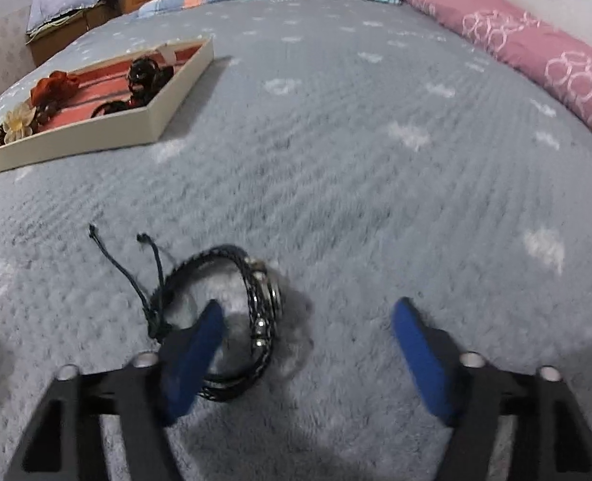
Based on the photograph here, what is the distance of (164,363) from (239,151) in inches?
6.47

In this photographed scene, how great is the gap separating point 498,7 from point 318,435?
1013mm

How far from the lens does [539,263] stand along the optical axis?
13.1cm

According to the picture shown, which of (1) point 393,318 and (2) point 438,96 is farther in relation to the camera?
(2) point 438,96

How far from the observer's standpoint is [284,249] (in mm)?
150

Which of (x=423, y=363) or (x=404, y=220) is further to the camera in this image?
(x=404, y=220)

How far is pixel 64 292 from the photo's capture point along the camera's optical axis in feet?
0.44

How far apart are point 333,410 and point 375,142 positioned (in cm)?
18.3

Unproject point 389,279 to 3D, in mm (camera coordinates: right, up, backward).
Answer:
(45, -19, -136)

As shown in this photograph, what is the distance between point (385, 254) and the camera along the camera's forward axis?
0.477 ft

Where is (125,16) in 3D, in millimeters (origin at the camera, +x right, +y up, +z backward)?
(-987, 1231, -1078)

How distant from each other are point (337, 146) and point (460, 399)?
18.3cm

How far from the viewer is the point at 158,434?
1.83 inches

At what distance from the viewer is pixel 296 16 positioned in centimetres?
60.8

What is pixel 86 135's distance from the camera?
0.20m

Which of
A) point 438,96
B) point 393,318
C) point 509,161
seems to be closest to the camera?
point 393,318

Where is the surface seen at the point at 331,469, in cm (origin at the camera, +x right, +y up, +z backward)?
(1.2, -8.5, -8.4)

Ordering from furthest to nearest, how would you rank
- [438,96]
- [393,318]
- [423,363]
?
1. [438,96]
2. [393,318]
3. [423,363]

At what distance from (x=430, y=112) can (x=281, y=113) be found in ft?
0.47

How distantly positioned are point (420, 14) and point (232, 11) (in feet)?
2.31

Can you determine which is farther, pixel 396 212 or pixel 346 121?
pixel 346 121

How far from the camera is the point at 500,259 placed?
0.447ft

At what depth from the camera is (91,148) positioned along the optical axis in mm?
217
